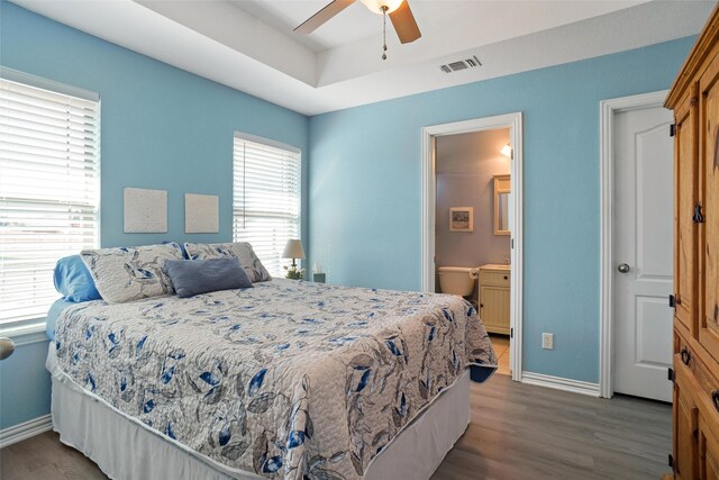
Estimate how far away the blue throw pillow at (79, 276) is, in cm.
238.1
